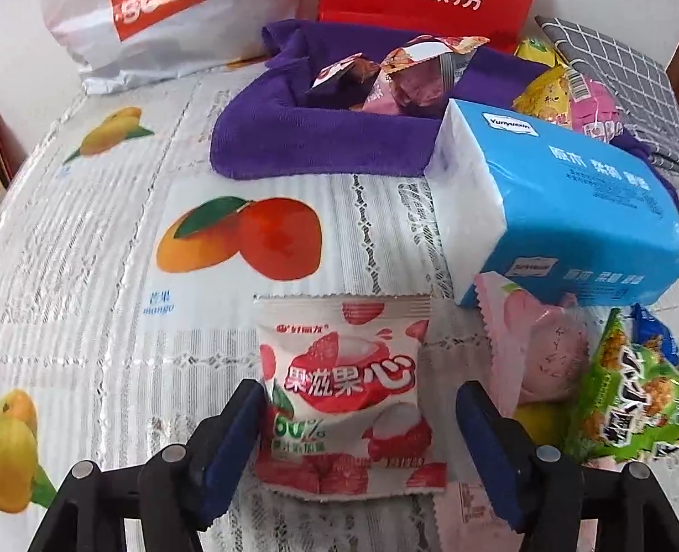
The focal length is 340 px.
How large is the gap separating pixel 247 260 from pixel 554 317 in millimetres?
132

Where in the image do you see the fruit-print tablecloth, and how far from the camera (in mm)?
(89,257), 148 mm

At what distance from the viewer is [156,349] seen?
12.5 centimetres

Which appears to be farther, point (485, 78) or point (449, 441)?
point (485, 78)

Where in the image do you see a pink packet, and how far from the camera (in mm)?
(538, 345), 109 mm

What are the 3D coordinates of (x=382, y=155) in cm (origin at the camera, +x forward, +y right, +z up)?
(18.0, 2.3, 6.7)

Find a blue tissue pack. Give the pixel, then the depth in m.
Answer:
[565,206], 0.108 m

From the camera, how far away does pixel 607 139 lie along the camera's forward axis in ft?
0.662

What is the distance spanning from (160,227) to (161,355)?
72 millimetres

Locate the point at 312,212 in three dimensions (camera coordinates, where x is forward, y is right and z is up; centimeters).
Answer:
(17.2, -1.4, 3.2)

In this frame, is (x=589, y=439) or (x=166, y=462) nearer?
(x=166, y=462)

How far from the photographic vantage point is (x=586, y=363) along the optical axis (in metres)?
0.113

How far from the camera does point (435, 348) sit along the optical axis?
5.31 inches

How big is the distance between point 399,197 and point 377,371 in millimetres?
112

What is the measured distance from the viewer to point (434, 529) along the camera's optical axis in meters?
0.093

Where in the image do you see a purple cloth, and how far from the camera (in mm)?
[323,134], 168 mm

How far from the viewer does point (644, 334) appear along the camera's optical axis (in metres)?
0.130

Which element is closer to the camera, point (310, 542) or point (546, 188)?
point (310, 542)

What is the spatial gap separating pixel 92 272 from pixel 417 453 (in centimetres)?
17.3

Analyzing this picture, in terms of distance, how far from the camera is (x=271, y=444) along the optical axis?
0.100m

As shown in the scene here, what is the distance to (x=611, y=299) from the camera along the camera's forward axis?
144 mm

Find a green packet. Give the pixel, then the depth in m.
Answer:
(637,401), 0.085 m
